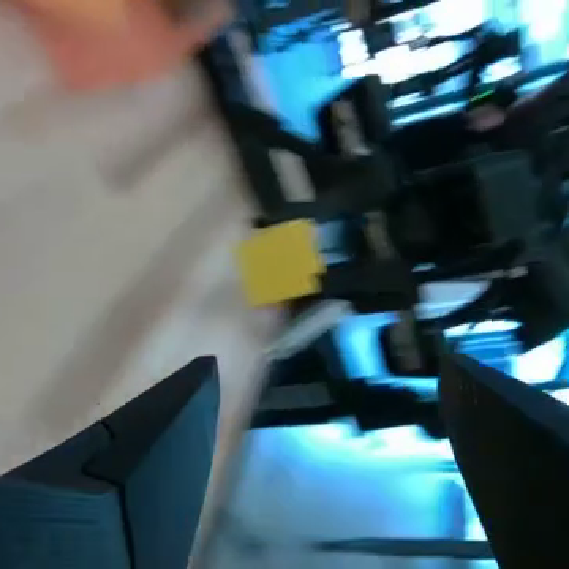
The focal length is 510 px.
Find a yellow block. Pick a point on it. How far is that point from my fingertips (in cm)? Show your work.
Where the fingertips would meet: pixel (329, 379), depth ≈ 11.0 cm
Yellow block: pixel (282, 267), depth ≈ 26.5 cm
Ahead = object depth − fingertip depth = 26.5 − 11.0 = 15.5 cm
Right of the fingertips ≈ -1.0 cm
Down from the fingertips ≈ -3.0 cm
Distance = √(ahead² + right² + down²) = √(15.5² + (-1.0)² + (-3.0)²) = 15.8 cm
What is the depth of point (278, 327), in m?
0.601
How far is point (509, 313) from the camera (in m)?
0.327
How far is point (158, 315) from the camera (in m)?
0.394
